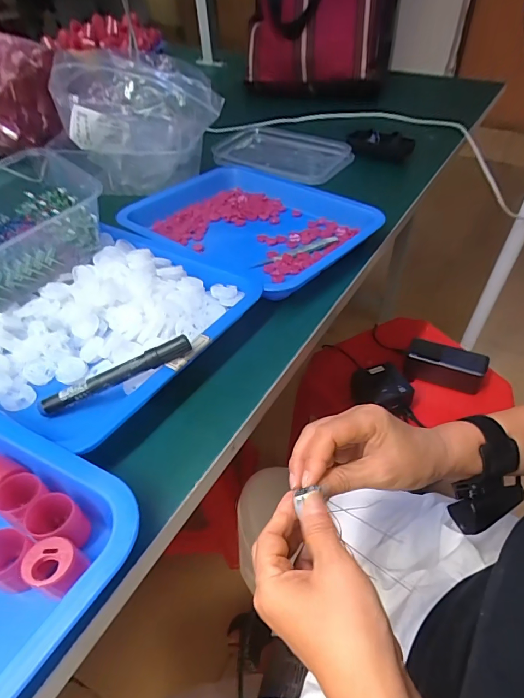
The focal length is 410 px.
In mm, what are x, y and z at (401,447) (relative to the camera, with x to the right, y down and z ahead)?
(111, 80, 302)

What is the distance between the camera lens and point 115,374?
34.0 centimetres

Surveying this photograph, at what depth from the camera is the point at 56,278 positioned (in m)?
0.459

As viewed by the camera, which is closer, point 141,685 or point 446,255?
point 141,685

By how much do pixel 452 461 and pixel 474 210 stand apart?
165.9cm

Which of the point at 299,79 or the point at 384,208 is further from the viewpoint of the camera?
the point at 299,79

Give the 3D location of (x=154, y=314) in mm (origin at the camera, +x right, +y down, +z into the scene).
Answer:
(-97, -24, 398)

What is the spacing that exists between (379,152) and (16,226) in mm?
547

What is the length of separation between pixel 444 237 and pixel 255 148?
1207 mm

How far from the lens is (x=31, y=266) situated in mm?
444

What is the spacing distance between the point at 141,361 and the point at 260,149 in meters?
0.570

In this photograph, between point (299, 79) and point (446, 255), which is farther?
point (446, 255)

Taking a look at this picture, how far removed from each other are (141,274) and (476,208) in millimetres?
1660

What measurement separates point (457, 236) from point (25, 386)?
5.871 feet

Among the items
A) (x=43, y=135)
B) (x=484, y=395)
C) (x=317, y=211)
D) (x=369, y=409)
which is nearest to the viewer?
(x=369, y=409)

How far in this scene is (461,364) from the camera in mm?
654

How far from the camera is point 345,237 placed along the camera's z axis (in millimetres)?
543

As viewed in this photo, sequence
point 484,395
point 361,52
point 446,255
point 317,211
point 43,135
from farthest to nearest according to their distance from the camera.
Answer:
point 446,255 > point 361,52 > point 43,135 > point 484,395 > point 317,211

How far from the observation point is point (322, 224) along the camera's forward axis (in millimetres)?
570

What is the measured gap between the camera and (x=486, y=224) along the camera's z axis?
179.1 centimetres

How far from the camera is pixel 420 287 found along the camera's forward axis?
188.7 centimetres

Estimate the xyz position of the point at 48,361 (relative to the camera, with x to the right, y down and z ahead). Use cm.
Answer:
(-18.7, 1.8, 38.3)

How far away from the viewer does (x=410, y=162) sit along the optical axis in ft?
2.399
